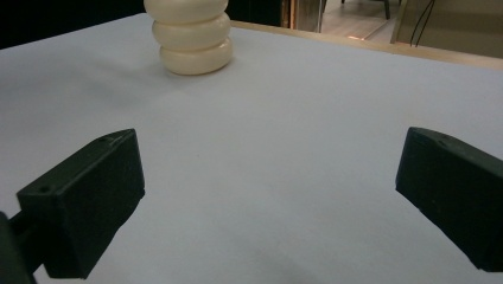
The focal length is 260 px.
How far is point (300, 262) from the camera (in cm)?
14.4
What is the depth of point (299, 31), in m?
0.520
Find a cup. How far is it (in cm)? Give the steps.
Pixel: (191, 37)
Endpoints: (156, 37), (229, 37)
Span in the image = 229 − 156 = 73 px
Real span ≈ 9.3 cm
Distance = focal length × real span / span in the image = 260 × 9.3 / 73 = 33.1 cm
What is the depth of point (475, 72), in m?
0.304
